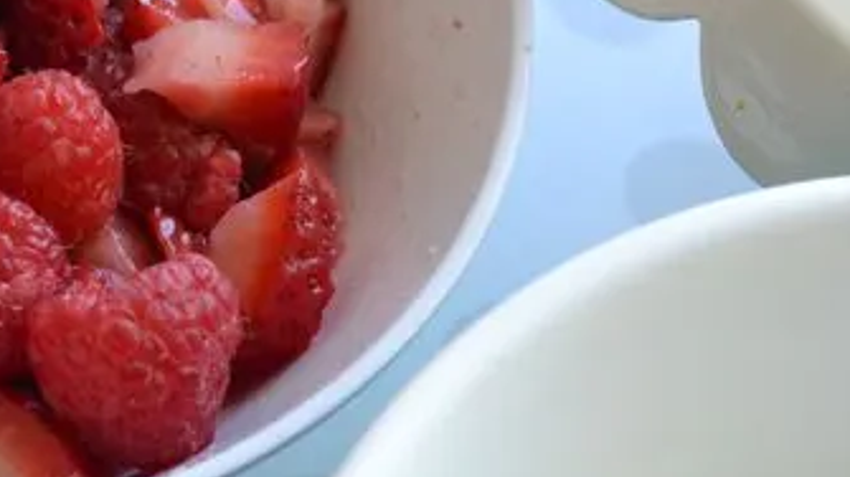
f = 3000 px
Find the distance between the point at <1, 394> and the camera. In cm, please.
36.1
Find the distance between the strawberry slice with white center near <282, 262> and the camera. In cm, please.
37.2
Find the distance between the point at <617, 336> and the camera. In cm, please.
30.5
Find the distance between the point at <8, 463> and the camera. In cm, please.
35.6
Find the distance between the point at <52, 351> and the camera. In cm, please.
35.5
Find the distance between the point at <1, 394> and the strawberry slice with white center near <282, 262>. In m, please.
0.039
